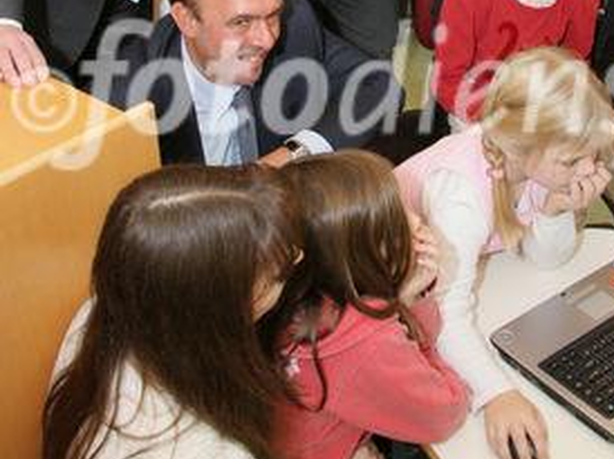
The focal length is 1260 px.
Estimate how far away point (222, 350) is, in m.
1.34
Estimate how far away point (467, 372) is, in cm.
160.3
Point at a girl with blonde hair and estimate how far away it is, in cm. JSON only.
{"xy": [509, 209], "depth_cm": 180.1}
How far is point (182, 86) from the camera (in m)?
1.99
